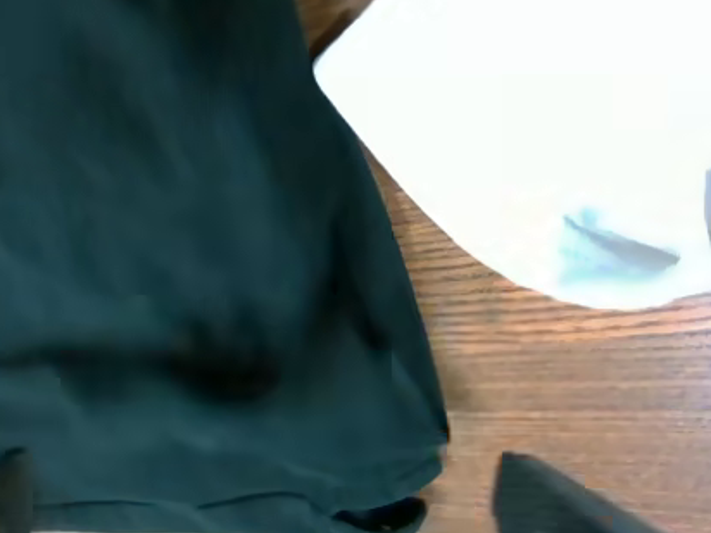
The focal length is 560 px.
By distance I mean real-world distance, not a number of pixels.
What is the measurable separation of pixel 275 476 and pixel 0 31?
0.183 metres

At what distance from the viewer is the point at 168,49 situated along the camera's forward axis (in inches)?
5.72

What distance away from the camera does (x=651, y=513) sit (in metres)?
0.201

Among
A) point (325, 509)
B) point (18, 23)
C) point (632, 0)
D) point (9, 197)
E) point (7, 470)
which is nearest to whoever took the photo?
point (7, 470)

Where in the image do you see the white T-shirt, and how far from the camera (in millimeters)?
(592, 119), 137 millimeters

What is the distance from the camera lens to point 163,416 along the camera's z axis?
211 millimetres

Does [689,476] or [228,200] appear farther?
[689,476]

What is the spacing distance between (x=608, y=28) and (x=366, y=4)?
0.175 feet

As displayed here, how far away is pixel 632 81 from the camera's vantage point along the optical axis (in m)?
0.132

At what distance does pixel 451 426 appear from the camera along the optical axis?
19.9cm

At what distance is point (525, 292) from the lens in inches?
6.62

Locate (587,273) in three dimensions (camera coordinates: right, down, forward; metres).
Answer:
(0.055, 0.002, 0.145)

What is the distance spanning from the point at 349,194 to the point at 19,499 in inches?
4.31

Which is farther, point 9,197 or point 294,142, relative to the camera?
point 9,197

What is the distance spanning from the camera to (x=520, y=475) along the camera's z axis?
0.091 m

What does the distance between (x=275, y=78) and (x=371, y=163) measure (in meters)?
0.035

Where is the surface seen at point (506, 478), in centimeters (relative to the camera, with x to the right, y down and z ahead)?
(2.4, 3.5, 9.5)

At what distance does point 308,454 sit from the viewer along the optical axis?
210mm
